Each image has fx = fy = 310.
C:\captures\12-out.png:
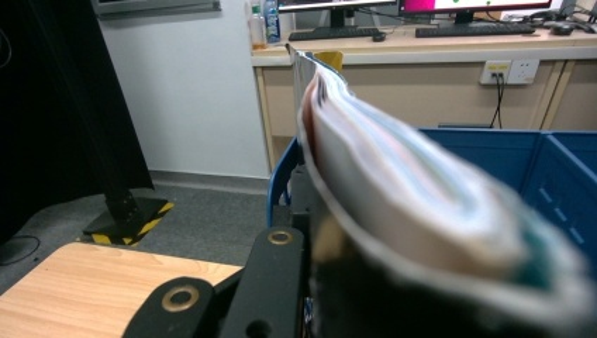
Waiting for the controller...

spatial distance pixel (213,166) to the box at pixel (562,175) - 1.68m
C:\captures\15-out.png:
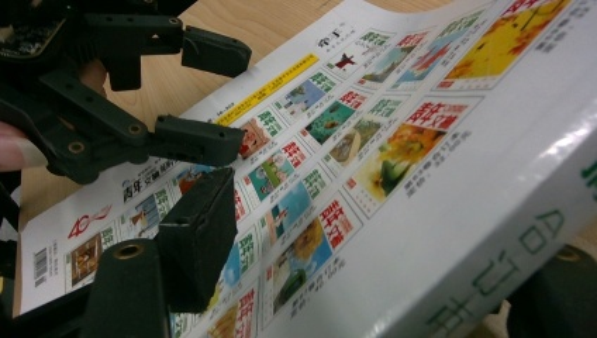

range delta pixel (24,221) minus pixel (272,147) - 0.08m
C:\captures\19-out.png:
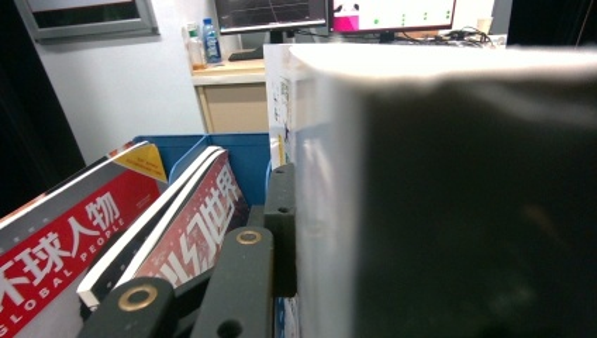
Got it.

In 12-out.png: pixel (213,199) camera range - 1.69m
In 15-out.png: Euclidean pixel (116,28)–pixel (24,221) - 0.19m
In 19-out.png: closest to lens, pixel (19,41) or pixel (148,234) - Pixel (148,234)
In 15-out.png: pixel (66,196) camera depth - 0.24m
